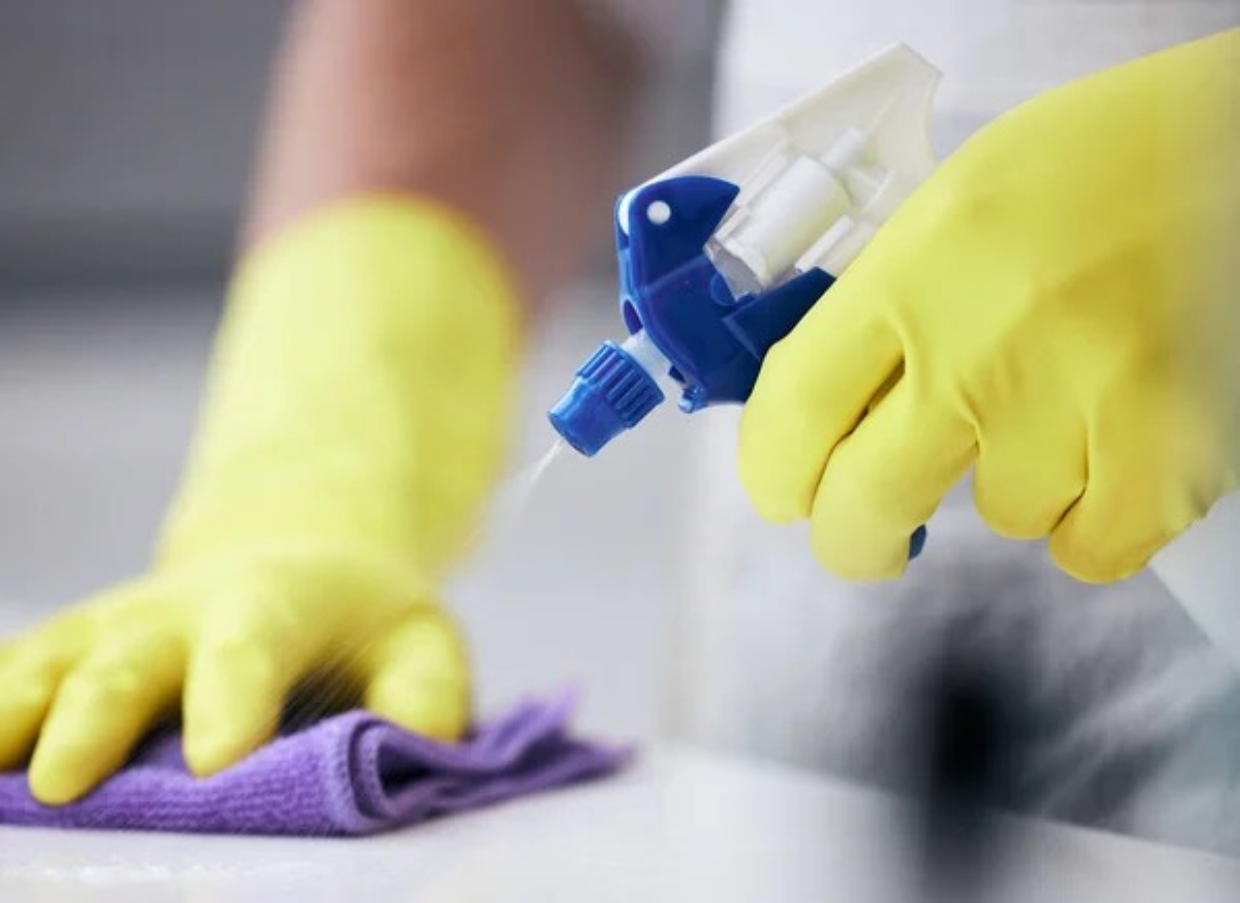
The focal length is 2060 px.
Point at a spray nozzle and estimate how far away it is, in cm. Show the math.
Pixel: (608, 395)
Opposite edges: (567, 441), (652, 346)
Apparent span = √((652 − 567)² + (441 − 346)²) = 127 px
True span ≈ 3.1 cm
Distance = focal length × true span ÷ apparent span = 2060 × 3.1 ÷ 127 = 50.3 cm
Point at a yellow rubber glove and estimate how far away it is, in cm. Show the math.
Pixel: (1030, 335)
Opposite edges: (819, 558), (1236, 34)
Apparent span = √((1236 − 819)² + (558 − 34)²) = 670 px
True span ≈ 16.0 cm
Distance = focal length × true span ÷ apparent span = 2060 × 16.0 ÷ 670 = 49.2 cm
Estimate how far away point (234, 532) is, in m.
0.730
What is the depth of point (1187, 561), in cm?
52.4
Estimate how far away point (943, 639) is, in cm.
66.9
